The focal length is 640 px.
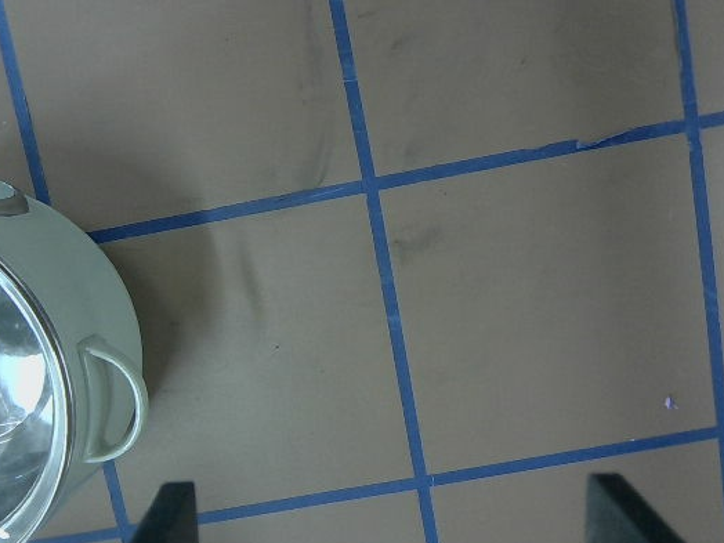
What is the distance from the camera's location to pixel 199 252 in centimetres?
47.6

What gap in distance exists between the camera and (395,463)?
507 mm

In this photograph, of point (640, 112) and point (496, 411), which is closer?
point (640, 112)

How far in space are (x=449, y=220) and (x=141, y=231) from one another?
0.23 metres

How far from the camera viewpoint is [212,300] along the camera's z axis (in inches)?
19.02

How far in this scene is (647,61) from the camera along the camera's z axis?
45.4 cm

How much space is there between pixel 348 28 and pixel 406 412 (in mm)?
290

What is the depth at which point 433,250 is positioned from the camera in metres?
0.48

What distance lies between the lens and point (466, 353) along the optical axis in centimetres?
49.1

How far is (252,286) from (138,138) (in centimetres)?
13.7

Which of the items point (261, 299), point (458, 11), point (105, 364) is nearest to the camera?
point (105, 364)

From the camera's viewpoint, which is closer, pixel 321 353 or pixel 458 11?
pixel 458 11

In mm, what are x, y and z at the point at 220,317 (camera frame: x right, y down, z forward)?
(-108, 35, 485)

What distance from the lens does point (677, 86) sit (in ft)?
1.50

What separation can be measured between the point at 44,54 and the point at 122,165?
9.6 cm

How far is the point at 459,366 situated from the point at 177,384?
0.22 m

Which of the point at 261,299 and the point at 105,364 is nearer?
the point at 105,364

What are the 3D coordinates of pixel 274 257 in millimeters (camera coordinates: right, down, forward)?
(-66, -10, 478)

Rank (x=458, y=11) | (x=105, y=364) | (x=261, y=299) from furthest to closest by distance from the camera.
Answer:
(x=261, y=299) → (x=458, y=11) → (x=105, y=364)

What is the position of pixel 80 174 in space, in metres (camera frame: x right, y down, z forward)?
(-0.209, -0.072, 0.466)

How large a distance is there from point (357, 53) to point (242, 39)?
0.08 m

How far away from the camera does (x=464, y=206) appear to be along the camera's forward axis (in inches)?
18.56

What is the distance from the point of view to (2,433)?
0.42 meters
